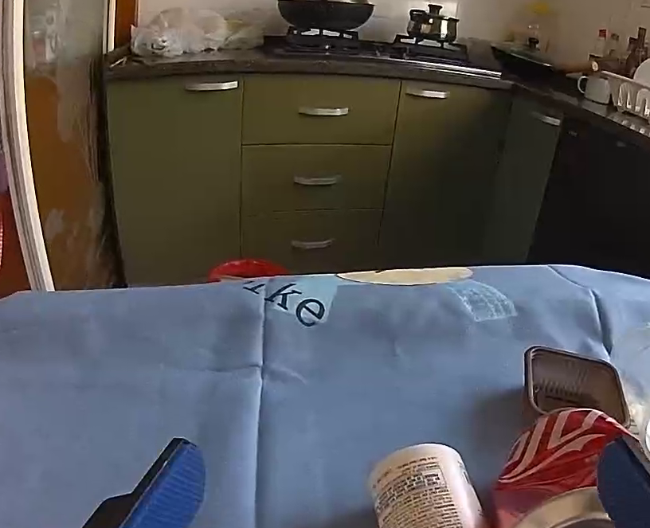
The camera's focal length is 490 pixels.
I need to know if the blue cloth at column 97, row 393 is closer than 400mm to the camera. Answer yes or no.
yes
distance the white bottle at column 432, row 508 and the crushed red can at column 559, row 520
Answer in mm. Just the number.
61
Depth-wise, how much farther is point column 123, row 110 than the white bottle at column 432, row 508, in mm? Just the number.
1081
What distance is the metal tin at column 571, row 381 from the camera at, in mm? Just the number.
281
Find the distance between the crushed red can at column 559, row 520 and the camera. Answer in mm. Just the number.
128
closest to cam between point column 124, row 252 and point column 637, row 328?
point column 637, row 328
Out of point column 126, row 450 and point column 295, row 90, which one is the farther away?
point column 295, row 90
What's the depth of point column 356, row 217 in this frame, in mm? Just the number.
1591
